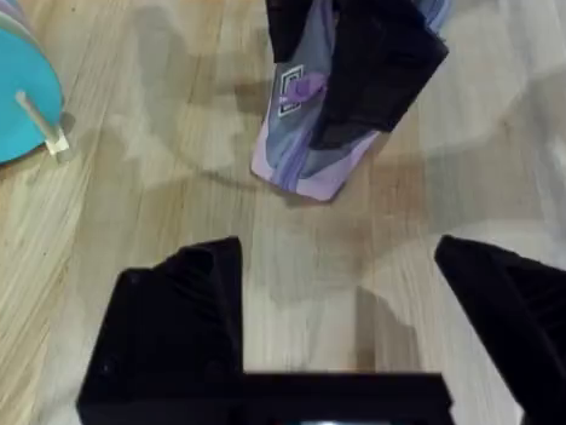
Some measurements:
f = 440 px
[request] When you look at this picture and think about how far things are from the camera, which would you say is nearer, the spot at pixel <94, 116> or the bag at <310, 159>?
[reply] The bag at <310, 159>
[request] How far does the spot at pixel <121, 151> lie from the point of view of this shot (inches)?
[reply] 14.1 in
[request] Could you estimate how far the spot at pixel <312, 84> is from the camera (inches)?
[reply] 11.6 in
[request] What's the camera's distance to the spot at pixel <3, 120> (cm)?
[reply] 31.1 cm
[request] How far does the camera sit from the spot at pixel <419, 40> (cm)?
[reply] 21.5 cm
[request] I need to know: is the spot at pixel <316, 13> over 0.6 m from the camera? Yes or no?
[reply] No
